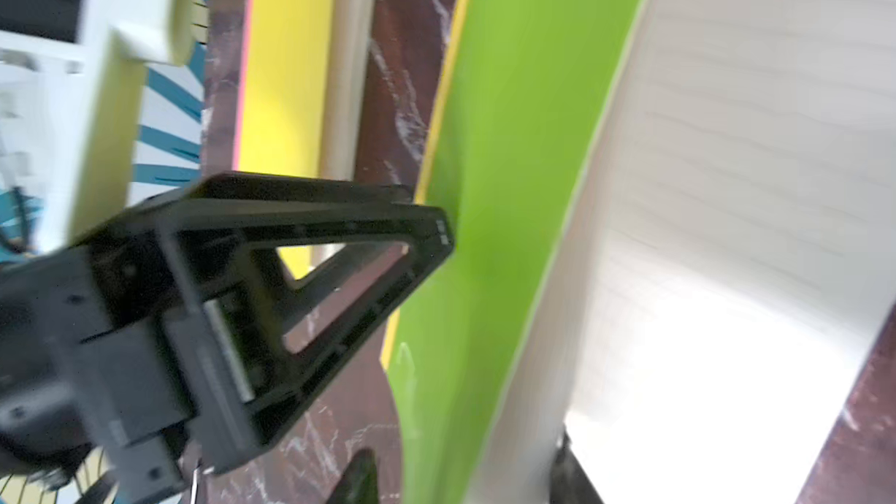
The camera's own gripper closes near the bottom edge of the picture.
(1) Going by the picture from the wrist, should the gripper shift up or shift down to point at the lined pages at pixel [832, 64]? Tell me briefly.
Solution: Up, toward the lined pages at pixel [832, 64].
(2) Estimate how far from the lens the yellow-covered notebook at pixel [293, 26] is. In inches, please. Tell me briefly.
Solution: Maybe 11.3 in.
(3) Please say if the yellow-covered notebook at pixel [293, 26] is on the left or right of the tool. Tell me briefly.
Solution: I'm going with left.
(4) Am I to the right of the lined pages at pixel [832, 64], meaning I should slide left? (yes/no)
Solution: No.
(5) Up-down offset from the TCP line to the yellow-covered notebook at pixel [293, 26], per the wrist camera (inches)? Tell me briefly.
Solution: Moving 1.6 in up aligns it.
